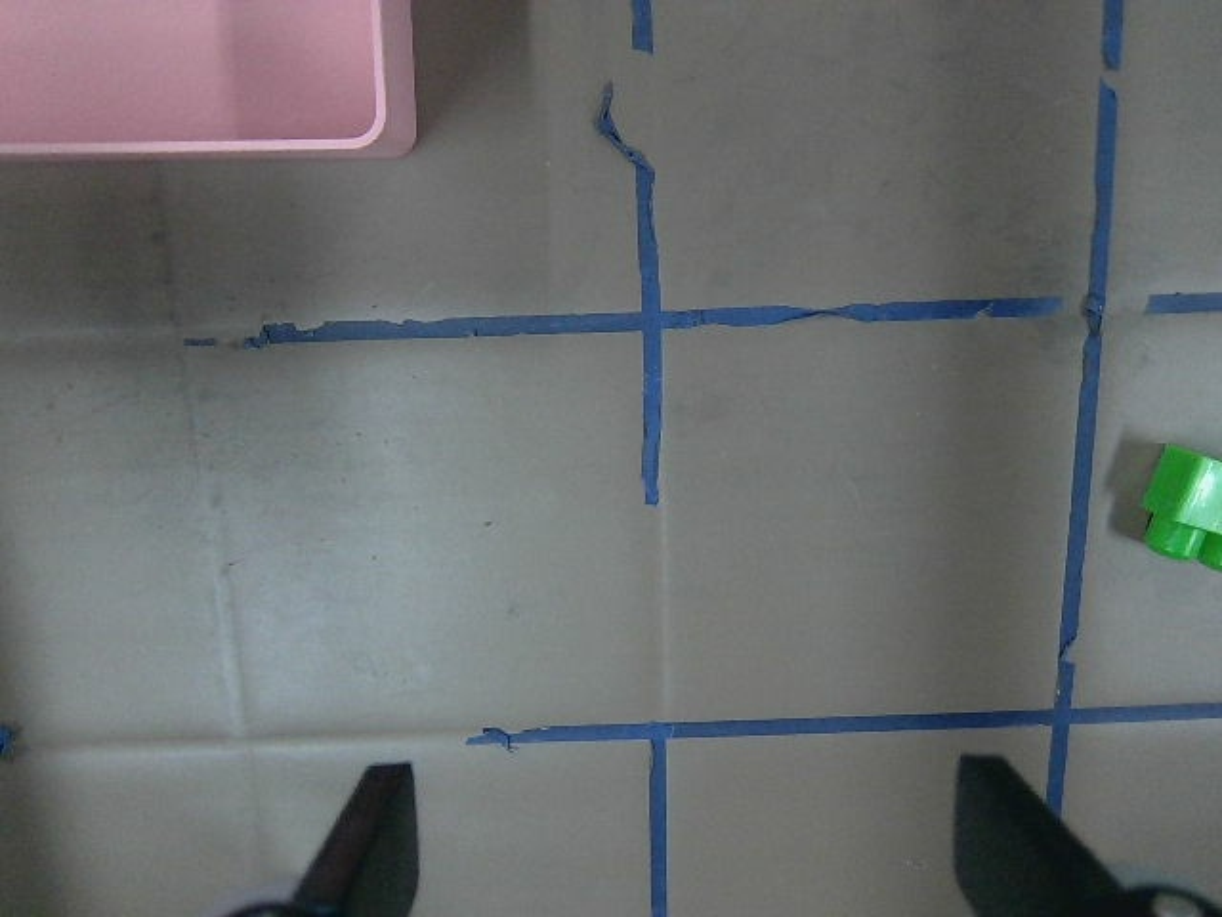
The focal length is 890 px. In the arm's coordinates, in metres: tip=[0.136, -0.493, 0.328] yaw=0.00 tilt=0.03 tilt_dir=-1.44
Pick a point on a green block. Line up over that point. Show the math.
Green block: at (1180, 501)
Where the gripper would land: (635, 475)
Error right in the picture ≈ 0.287 m
Error up in the picture ≈ -0.017 m
Picture right, in the arm's axes = (cos(yaw), sin(yaw)) = (cos(0.00), sin(0.00)) = (1.000, 0.000)
Picture up, in the arm's axes = (-sin(yaw), cos(yaw)) = (0.000, 1.000)
Move = error right × picture right + error up × picture up = 0.287 × (1.000, 0.000) + (-0.017) × (0.000, 1.000) = (0.287, -0.017) m
Goal = tip + move = (0.136, -0.493) + (0.287, -0.017) = (0.423, -0.510) m
Distance to move = √(0.287² + (-0.017)²) = 0.288 m
Lined up before the move (within 0.02 m)? 0.288 ≥ 0.02, so no
